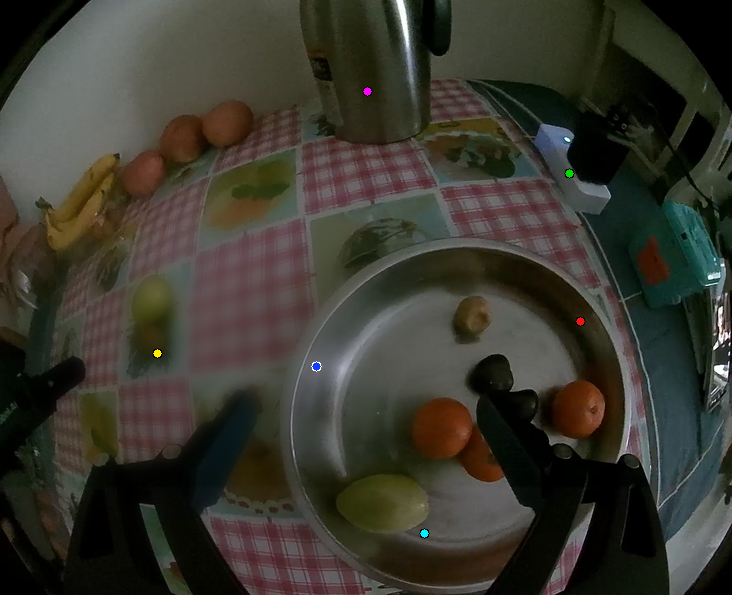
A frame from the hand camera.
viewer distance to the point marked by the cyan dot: 142 millimetres
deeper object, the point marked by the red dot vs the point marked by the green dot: The point marked by the green dot
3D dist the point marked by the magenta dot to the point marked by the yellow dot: 318 millimetres
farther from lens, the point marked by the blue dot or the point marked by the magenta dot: The point marked by the magenta dot
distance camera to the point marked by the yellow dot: 208 millimetres
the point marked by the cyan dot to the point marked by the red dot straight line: 180 millimetres
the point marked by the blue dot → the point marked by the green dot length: 288 millimetres
